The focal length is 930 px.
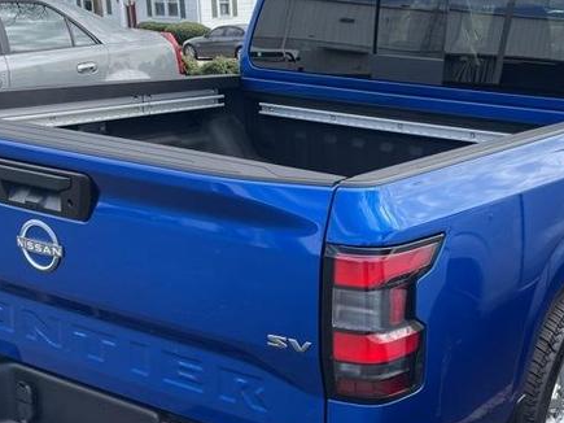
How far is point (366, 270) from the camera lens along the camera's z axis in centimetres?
207

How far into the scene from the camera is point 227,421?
2.36 meters

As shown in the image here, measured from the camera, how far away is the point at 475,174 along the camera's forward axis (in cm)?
243

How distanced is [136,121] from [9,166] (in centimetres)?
163

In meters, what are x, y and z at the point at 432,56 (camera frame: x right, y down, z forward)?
(0.66, -0.68, 4.03)

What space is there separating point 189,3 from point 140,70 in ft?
151

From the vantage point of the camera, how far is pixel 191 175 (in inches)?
88.6

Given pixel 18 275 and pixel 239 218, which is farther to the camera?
pixel 18 275

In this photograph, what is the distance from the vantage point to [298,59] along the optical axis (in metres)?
4.50

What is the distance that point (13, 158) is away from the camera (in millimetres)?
2614

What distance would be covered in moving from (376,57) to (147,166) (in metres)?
2.09

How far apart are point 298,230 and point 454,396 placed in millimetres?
640

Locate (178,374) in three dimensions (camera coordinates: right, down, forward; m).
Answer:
(-0.26, 0.42, 2.41)

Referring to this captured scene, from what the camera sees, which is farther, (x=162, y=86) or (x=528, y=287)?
(x=162, y=86)

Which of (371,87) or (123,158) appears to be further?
(371,87)

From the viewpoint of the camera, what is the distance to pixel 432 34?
4039 millimetres

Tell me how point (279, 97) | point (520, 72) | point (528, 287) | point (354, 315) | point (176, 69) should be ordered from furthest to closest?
point (176, 69) > point (279, 97) > point (520, 72) > point (528, 287) > point (354, 315)

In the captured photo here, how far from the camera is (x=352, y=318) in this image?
2099 millimetres

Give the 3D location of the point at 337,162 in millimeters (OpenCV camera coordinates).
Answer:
(264, -227, 4357)

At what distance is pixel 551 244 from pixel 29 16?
6.78m

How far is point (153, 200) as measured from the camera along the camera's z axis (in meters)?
2.34

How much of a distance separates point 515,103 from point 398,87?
551 millimetres

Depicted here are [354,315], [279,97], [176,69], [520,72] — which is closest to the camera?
[354,315]
